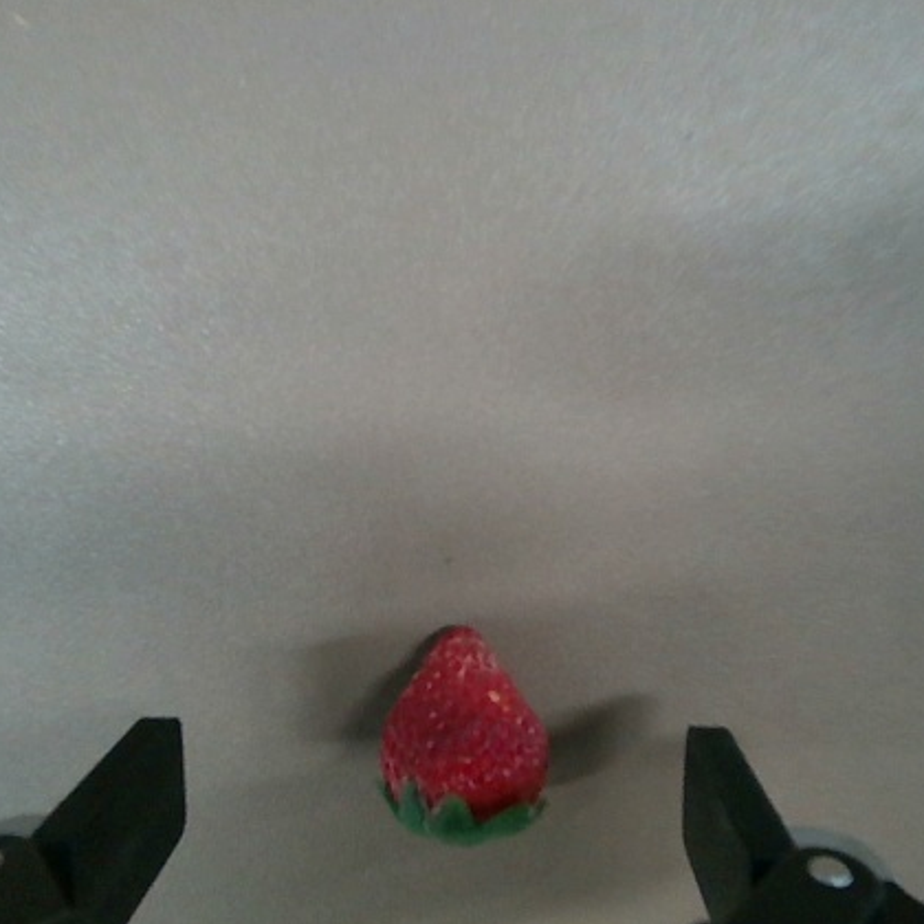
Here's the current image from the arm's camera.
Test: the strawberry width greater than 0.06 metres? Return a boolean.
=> False
